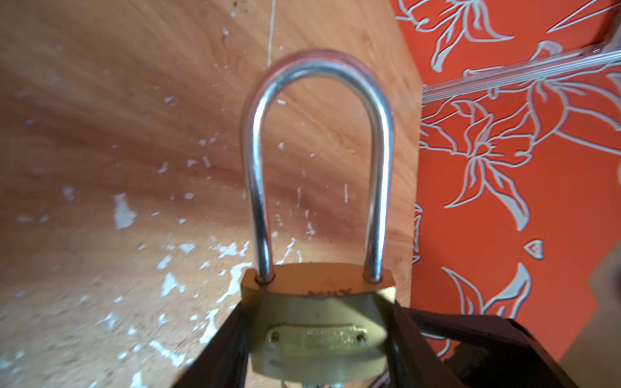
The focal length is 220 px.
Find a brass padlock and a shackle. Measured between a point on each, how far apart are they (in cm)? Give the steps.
Brass padlock: pixel (318, 307), depth ≈ 7.4 cm
Shackle: pixel (331, 63), depth ≈ 5.7 cm
Gap across the image ≈ 6.9 cm
Depth gap = 7.4 - 5.7 = 1.7 cm
Distance = sqrt(gap across the image^2 + depth gap^2) = sqrt(6.9^2 + 1.7^2) = 7.1 cm
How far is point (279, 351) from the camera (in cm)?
7.6
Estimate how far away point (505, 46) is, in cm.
55.1
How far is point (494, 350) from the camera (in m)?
0.12
